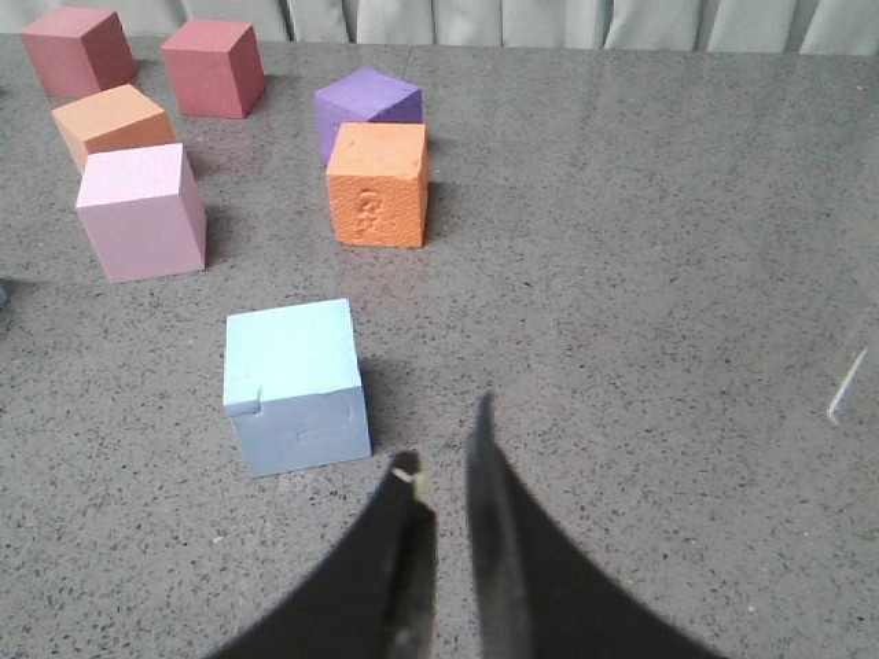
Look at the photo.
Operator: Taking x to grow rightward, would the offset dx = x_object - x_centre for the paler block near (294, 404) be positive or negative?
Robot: negative
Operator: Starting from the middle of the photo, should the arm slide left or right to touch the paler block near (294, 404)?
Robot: left
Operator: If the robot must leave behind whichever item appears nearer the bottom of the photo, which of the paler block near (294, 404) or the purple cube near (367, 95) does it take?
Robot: the purple cube
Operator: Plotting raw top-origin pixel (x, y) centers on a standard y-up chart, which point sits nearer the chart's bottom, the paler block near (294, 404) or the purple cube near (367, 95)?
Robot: the purple cube
